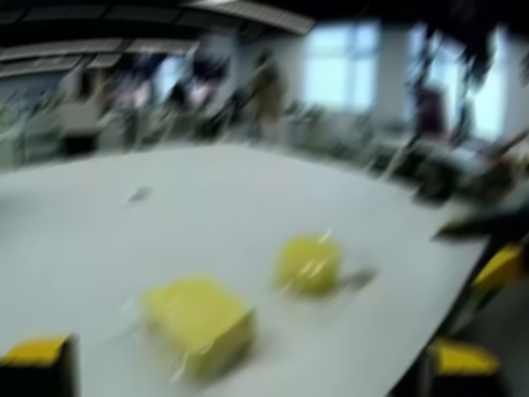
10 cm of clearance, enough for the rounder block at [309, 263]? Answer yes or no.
yes
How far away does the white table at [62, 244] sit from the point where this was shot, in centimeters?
41.1
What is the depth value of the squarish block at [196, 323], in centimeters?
23.2
